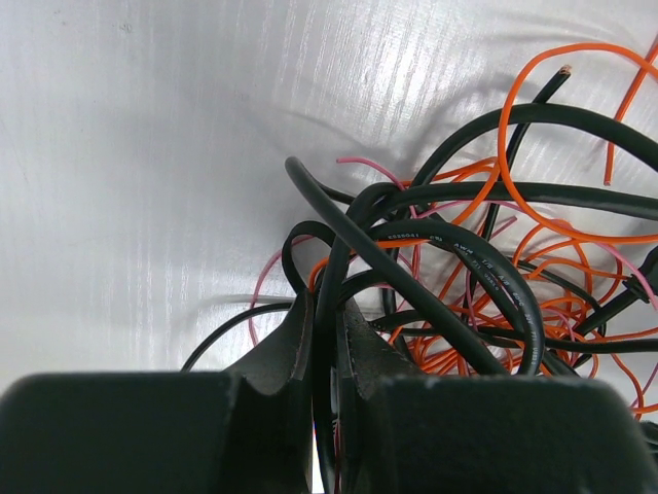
closer to viewer point [98, 278] vs point [490, 368]: point [490, 368]
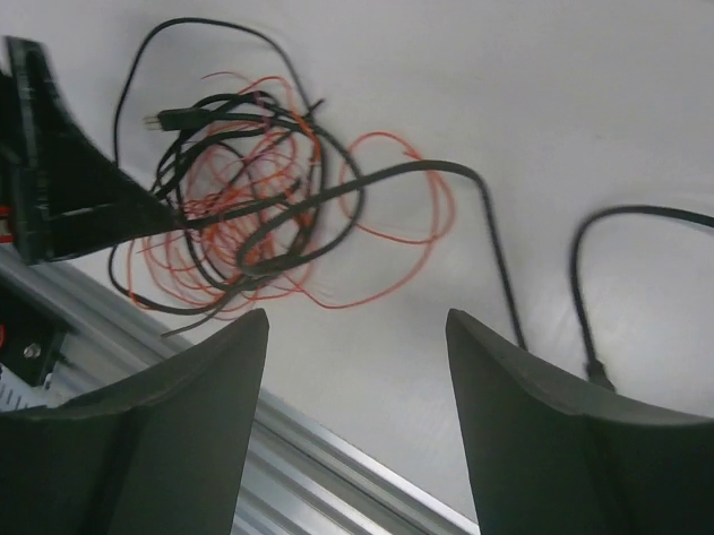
closer to viewer point [192, 187] vs point [384, 86]: point [384, 86]
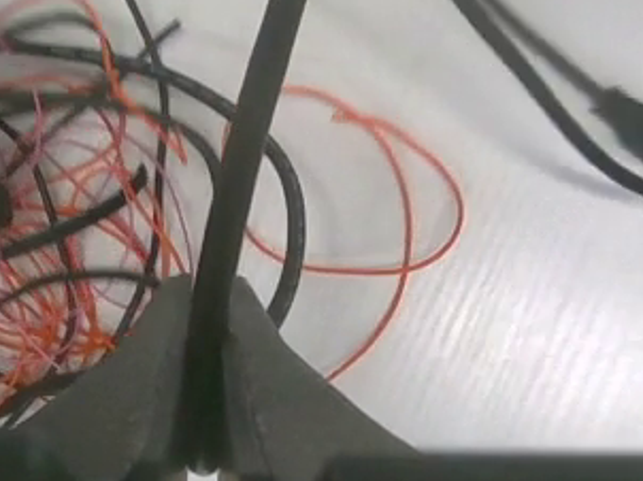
closer to viewer point [90, 213] vs point [120, 456]: point [120, 456]
